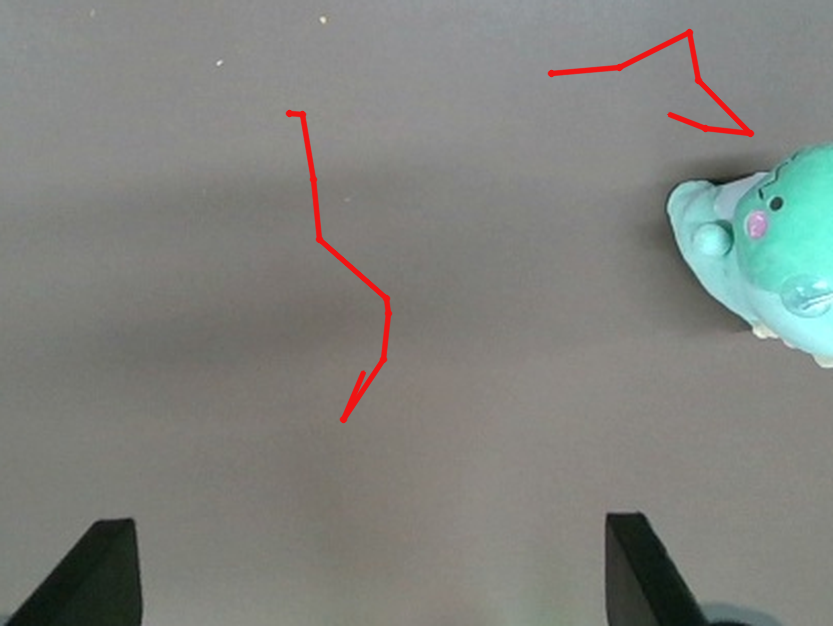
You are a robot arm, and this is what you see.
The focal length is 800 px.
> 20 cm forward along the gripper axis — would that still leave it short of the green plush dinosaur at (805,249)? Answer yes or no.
yes
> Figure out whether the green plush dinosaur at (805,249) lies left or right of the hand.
right
